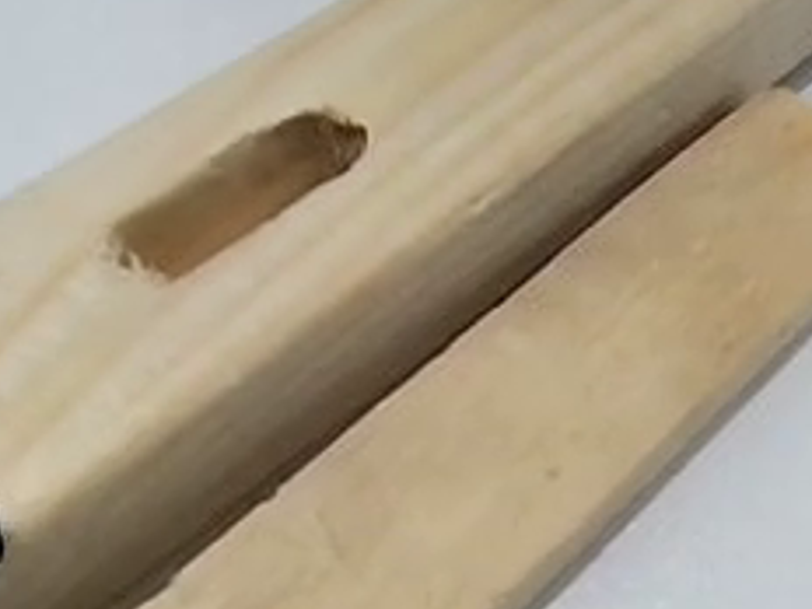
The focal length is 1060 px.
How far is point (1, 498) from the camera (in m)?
0.099
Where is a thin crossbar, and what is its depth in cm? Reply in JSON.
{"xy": [484, 498], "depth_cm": 11.4}
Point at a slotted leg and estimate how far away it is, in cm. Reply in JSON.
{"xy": [243, 218], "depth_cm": 12.0}
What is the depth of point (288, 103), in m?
0.122
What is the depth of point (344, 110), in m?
0.122
